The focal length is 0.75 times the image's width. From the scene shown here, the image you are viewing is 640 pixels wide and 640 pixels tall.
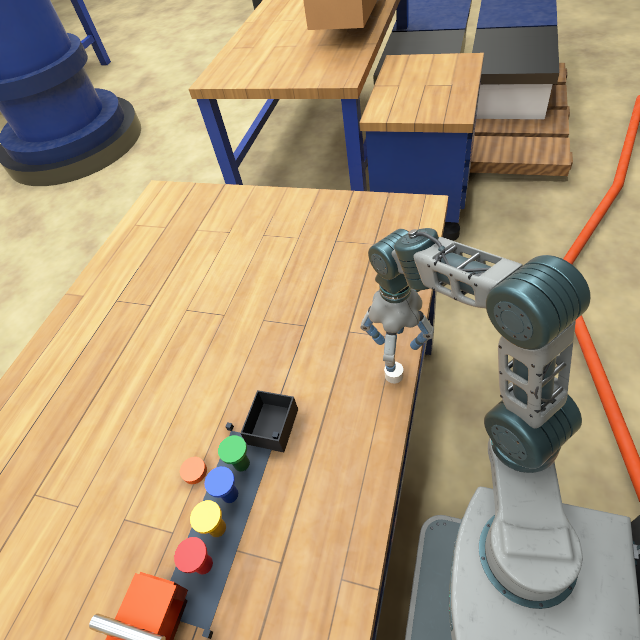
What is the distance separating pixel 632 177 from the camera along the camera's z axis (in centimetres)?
263.8

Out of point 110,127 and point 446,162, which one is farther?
point 110,127

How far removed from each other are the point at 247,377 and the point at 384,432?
371mm

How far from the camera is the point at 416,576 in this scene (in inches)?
53.79

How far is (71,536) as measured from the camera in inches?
40.66

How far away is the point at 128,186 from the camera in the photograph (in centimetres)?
327.9

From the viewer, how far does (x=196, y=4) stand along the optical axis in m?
5.381

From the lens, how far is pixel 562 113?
2895mm

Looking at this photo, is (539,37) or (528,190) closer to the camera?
(528,190)

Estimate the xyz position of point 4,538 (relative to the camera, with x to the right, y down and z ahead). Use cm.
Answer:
(-68.0, 47.1, 105.1)

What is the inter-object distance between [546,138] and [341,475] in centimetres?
252.5

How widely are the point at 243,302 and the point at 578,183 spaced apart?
7.184 ft

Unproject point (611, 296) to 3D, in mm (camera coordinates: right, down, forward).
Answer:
(1298, -105, 2170)

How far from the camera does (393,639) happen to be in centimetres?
149.1

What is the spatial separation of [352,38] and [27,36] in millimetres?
2006

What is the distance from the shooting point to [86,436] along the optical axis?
1182 millimetres

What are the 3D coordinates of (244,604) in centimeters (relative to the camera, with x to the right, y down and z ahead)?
(-14.0, 52.9, 90.6)

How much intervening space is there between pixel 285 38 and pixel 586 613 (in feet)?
9.078

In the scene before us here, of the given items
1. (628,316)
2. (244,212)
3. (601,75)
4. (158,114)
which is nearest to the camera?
(244,212)

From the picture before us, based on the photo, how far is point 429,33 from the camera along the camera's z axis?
3.184 meters

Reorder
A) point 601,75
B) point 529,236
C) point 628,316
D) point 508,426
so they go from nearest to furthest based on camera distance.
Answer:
point 508,426, point 628,316, point 529,236, point 601,75

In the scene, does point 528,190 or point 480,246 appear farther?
point 528,190

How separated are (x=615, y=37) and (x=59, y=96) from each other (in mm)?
3986
